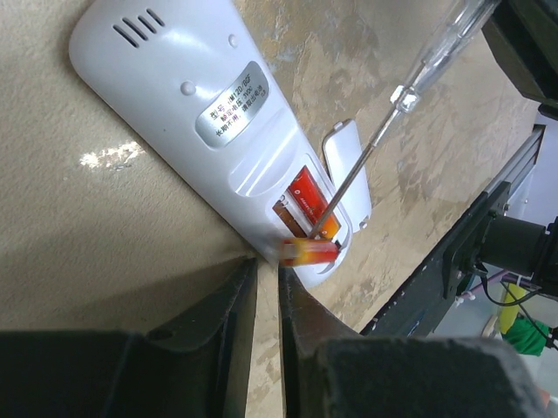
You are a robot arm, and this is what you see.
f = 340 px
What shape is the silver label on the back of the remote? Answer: A rounded, elongated oval
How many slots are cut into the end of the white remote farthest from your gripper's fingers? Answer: There are three slots.
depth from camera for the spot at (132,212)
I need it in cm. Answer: The camera is 10.6 cm from the spot at (132,212).
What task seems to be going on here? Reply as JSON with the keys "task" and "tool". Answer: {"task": "prying a battery out of a remote control", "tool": "thin metal rod with a clear handle, like a screwdriver"}
